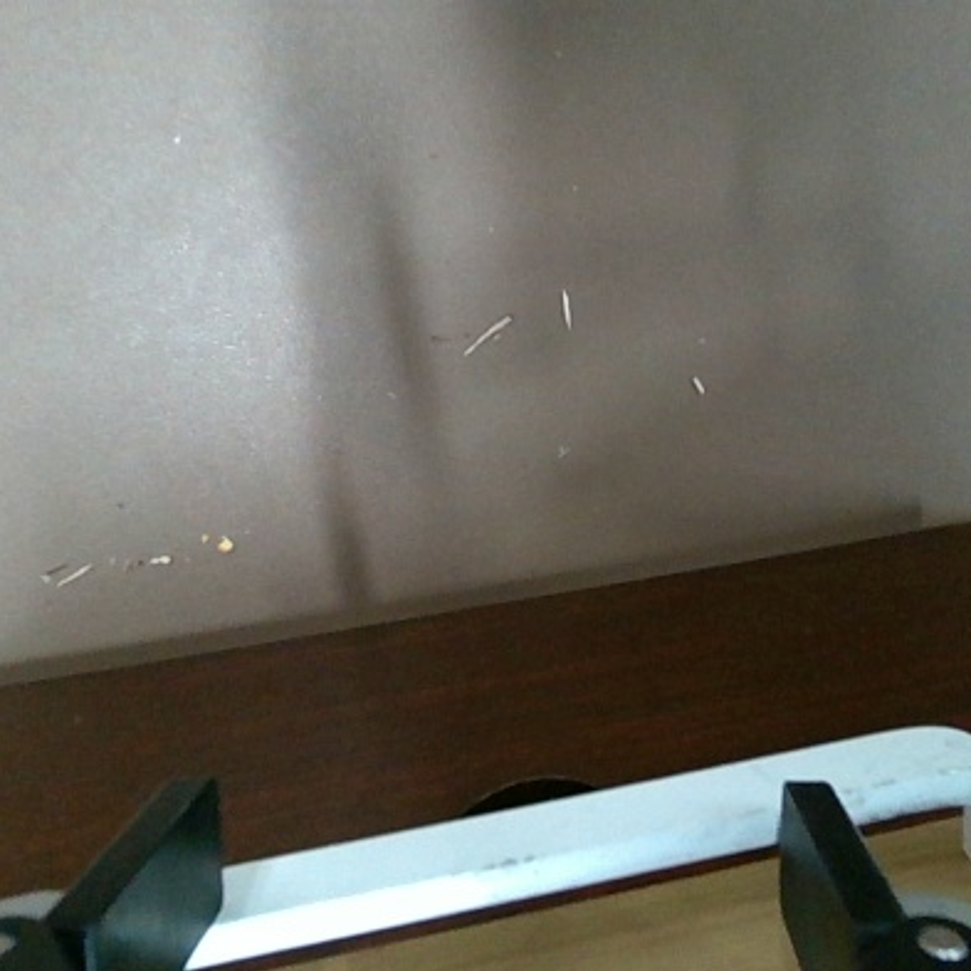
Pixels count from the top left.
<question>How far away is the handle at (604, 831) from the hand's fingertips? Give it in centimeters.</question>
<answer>Around 1.9 cm, I'd say.</answer>
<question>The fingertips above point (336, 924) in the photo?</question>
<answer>Yes.</answer>
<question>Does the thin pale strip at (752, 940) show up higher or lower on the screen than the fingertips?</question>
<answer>In the 2D image, the thin pale strip at (752, 940) appears lower than the fingertips.</answer>
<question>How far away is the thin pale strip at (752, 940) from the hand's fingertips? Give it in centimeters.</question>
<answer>Around 5.1 cm, I'd say.</answer>
